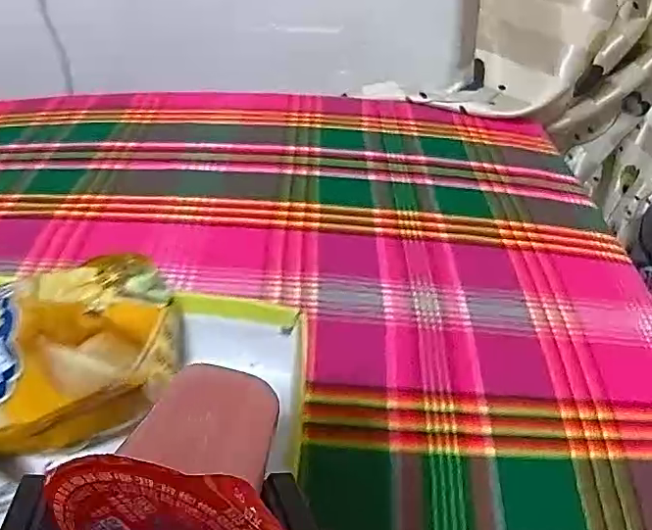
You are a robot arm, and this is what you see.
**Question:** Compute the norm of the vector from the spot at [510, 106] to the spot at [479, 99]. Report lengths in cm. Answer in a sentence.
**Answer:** The distance of the spot at [510, 106] from the spot at [479, 99] is about 3.2 centimeters.

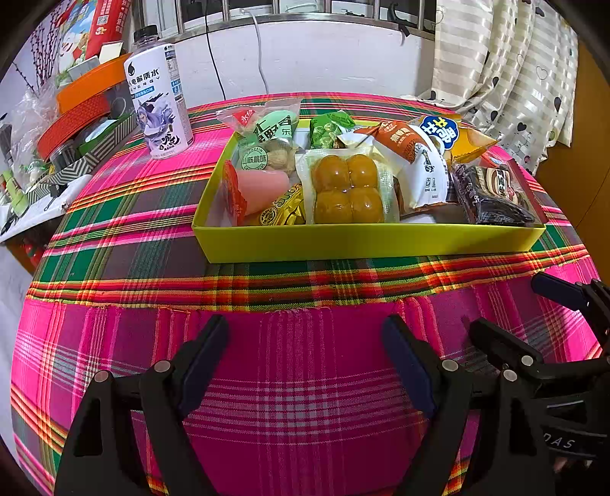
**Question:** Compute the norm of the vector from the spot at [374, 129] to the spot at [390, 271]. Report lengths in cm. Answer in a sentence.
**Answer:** The distance of the spot at [374, 129] from the spot at [390, 271] is about 9.8 centimeters.

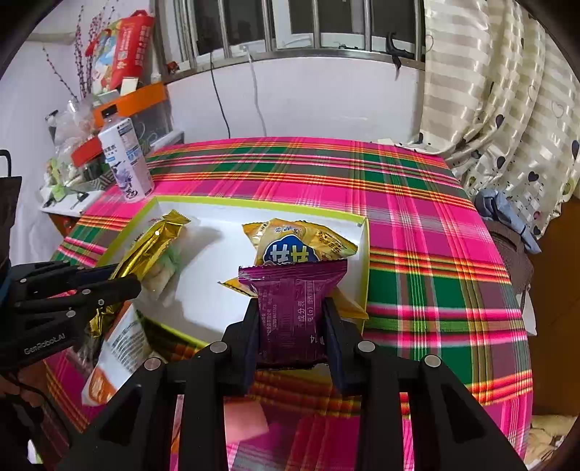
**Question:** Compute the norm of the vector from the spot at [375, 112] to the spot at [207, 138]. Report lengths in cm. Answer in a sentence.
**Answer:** The distance of the spot at [375, 112] from the spot at [207, 138] is about 57.8 centimeters.

